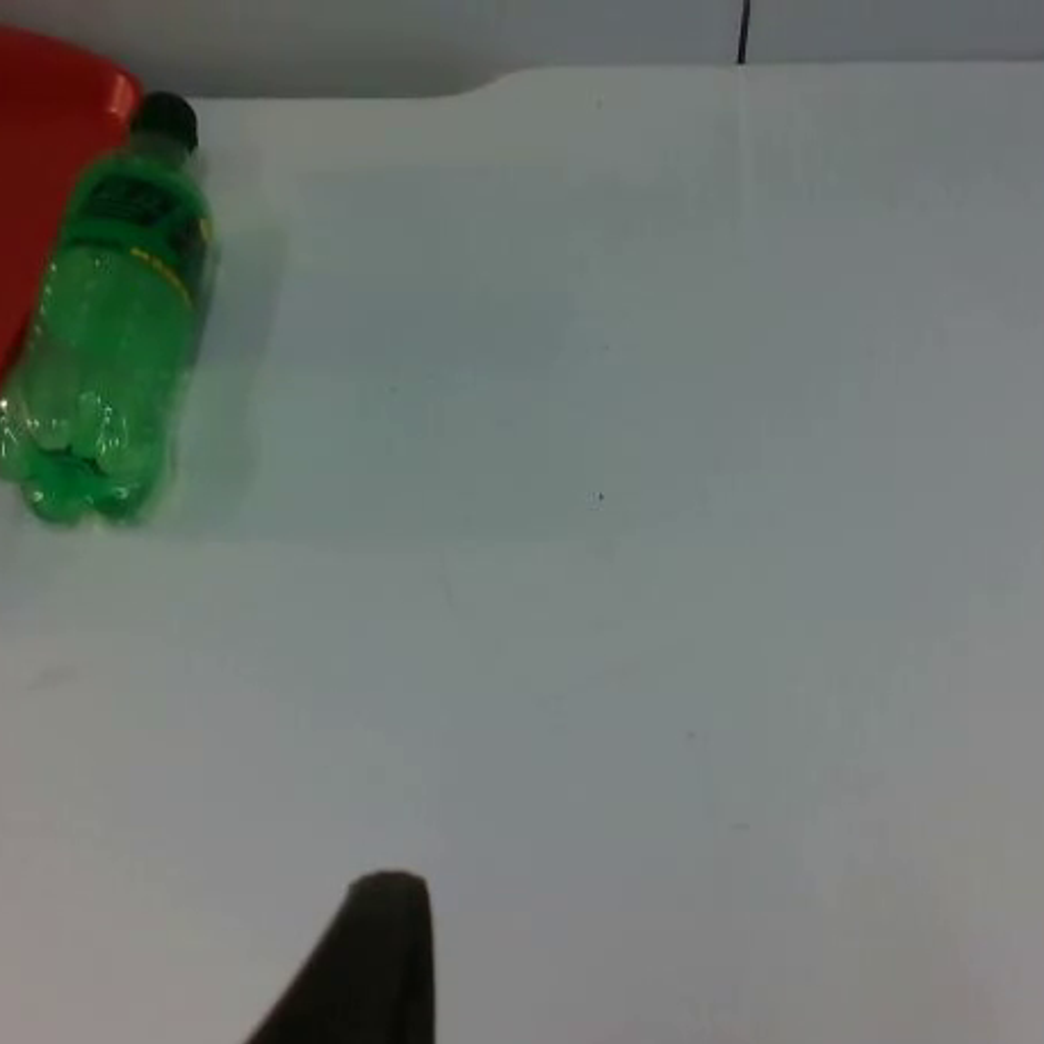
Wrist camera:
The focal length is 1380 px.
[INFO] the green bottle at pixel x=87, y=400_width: 6.3 centimetres
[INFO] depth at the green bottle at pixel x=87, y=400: 50.9 centimetres
